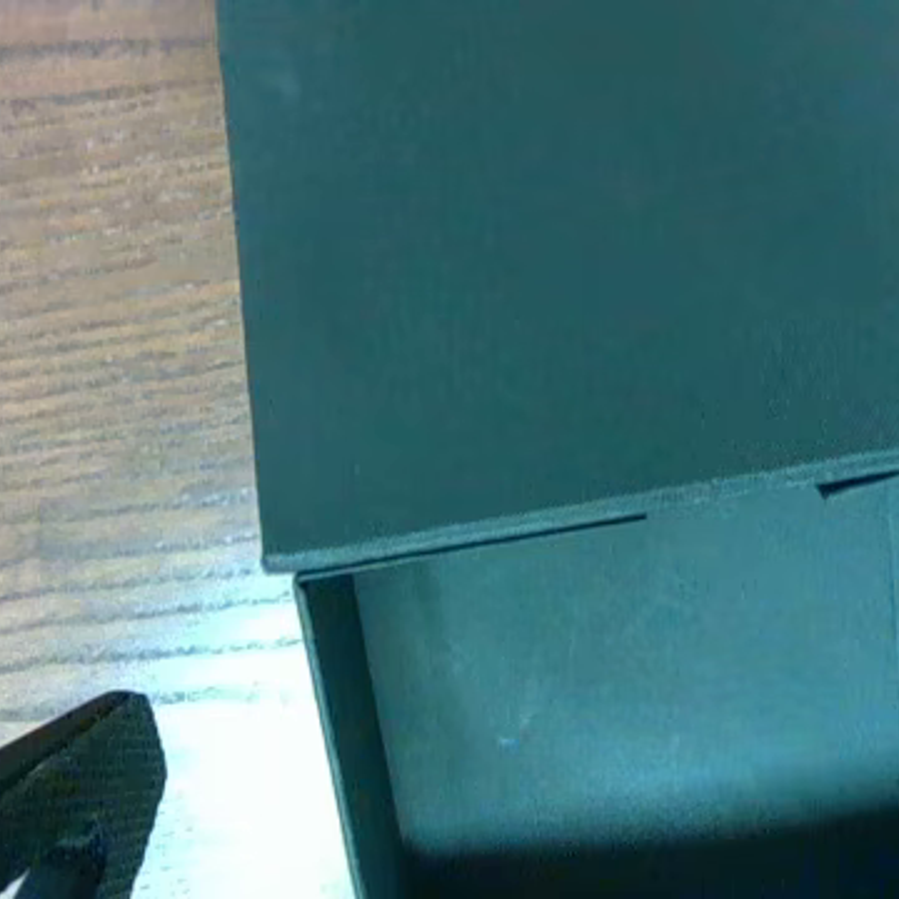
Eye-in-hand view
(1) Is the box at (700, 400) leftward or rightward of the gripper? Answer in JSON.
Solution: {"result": "right"}
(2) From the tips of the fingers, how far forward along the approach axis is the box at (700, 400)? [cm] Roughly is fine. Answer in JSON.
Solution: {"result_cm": 9}
